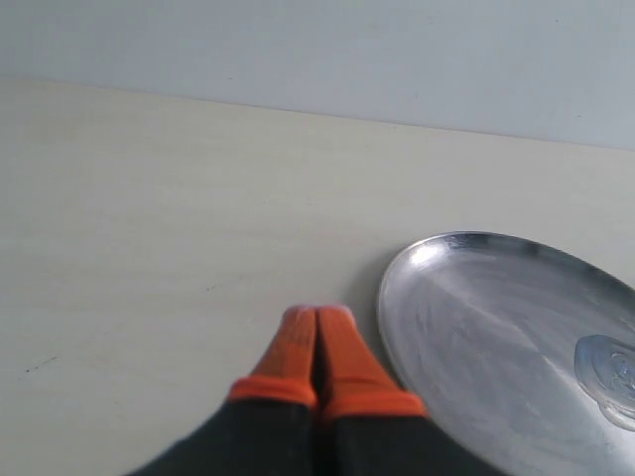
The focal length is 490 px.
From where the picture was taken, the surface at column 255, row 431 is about 7 cm away.
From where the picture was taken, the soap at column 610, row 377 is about 36 cm away.
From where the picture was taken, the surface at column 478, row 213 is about 52 cm away.
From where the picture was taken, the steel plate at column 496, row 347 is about 37 cm away.
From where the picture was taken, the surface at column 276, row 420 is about 7 cm away.
